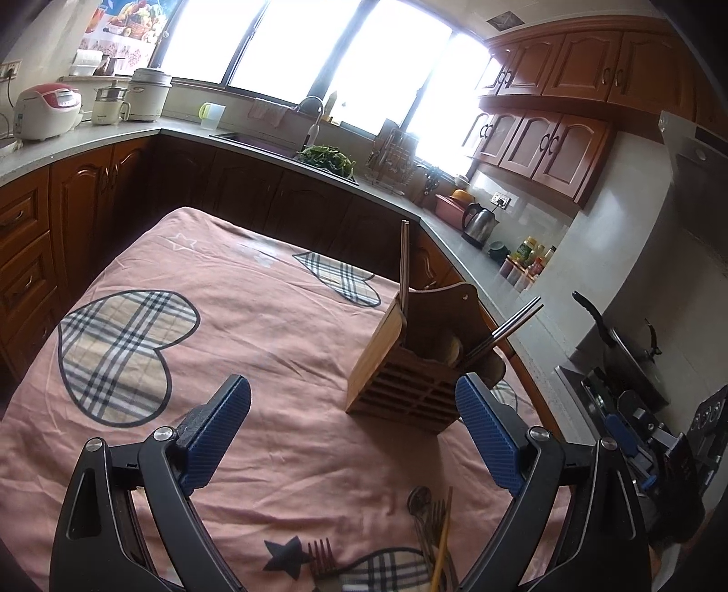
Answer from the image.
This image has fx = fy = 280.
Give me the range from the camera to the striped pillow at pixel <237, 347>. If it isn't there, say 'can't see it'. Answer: can't see it
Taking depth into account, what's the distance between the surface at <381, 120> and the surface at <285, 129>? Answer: 0.7 meters
